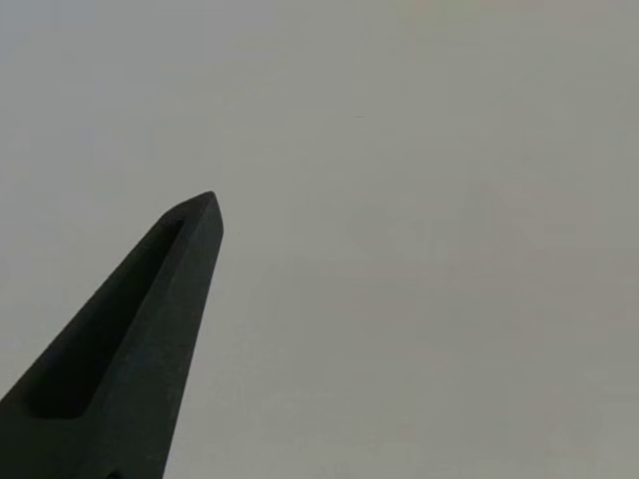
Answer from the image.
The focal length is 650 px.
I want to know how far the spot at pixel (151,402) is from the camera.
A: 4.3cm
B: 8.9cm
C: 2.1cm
B: 8.9cm
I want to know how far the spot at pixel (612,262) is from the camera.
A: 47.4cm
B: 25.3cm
B: 25.3cm
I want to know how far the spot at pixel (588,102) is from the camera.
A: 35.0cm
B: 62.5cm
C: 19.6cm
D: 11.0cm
A: 35.0cm
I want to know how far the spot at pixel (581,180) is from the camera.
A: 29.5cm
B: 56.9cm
A: 29.5cm
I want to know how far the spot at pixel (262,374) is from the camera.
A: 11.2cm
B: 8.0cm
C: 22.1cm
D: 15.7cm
C: 22.1cm
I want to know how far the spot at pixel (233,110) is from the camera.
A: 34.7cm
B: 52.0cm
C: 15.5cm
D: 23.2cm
A: 34.7cm
